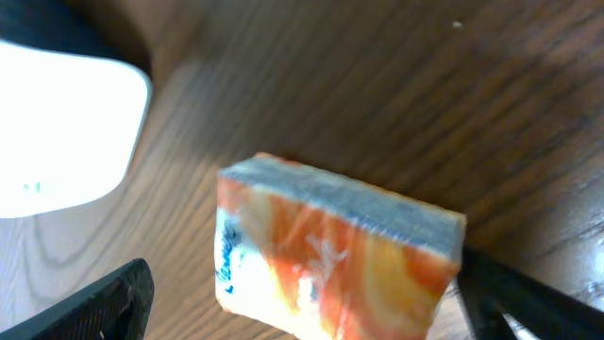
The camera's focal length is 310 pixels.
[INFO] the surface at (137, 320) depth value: 3.5 in.
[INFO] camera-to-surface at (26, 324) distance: 2.5 in.
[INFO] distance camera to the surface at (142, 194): 6.5 in.
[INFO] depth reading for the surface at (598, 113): 2.8 in.
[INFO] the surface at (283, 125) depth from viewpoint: 4.4 in.
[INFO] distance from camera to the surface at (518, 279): 2.9 in.
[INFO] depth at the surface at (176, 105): 5.3 in.
